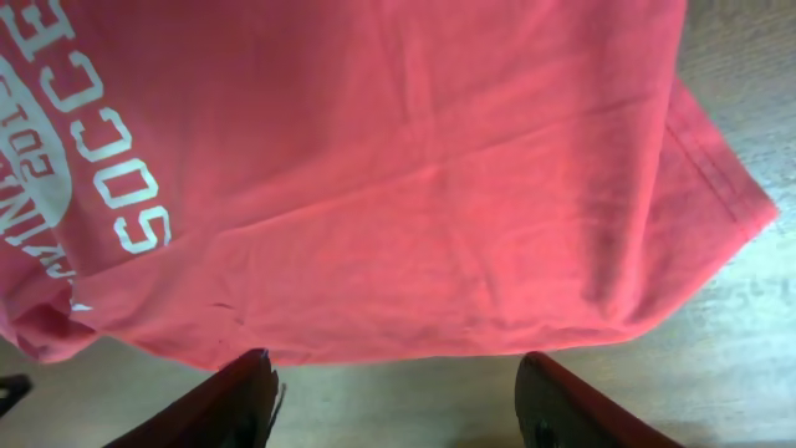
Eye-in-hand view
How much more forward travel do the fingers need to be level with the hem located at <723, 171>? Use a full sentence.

Only counting the approach direction, the hem located at <723, 171> is forward of the fingertip plane by 109 millimetres.

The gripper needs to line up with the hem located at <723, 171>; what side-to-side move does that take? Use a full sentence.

The lateral move that lines the hand up with the hem located at <723, 171> is 153 millimetres right.

